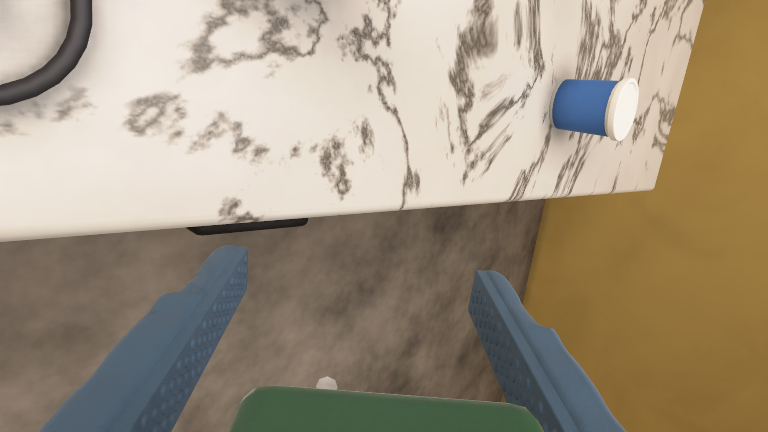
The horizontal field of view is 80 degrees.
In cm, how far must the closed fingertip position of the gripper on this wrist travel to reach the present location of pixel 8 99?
20.3

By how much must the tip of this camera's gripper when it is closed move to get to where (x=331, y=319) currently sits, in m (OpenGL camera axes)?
(-0.173, -0.333, -1.421)

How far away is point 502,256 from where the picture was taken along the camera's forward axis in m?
2.390

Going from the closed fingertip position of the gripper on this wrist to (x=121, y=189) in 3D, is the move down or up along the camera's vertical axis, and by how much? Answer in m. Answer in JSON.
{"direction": "up", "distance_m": 0.040}

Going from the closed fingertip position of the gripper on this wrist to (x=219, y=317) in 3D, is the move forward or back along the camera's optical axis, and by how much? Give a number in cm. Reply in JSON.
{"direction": "back", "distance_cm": 3.6}

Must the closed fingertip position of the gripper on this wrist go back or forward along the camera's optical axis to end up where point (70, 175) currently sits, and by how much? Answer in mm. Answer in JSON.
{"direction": "forward", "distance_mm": 100}

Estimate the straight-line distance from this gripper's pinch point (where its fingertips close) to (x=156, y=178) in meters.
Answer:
0.200

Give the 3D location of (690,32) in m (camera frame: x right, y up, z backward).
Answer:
(0.721, 0.432, -1.086)

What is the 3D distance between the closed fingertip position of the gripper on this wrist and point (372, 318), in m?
1.624

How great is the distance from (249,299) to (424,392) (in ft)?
3.874

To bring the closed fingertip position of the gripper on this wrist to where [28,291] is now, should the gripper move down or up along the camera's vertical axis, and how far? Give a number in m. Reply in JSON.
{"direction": "down", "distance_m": 0.129}

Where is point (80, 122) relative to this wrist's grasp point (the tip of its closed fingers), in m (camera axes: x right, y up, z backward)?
(-0.165, 0.076, -0.097)

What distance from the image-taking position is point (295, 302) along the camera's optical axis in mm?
1451

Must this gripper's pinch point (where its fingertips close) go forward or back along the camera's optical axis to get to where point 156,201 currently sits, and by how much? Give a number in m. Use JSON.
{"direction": "forward", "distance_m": 0.138}

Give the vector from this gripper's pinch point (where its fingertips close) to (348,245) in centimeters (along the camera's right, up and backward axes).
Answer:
(-11.2, -7.7, -139.0)

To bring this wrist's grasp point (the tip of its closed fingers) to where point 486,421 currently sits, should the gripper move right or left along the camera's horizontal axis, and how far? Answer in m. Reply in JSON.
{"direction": "right", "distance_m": 0.018}

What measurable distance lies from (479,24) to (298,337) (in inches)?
48.20

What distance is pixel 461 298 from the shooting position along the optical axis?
219.5cm

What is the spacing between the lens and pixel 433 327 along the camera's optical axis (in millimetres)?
2080

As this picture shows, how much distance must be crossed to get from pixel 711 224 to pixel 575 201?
0.610 meters
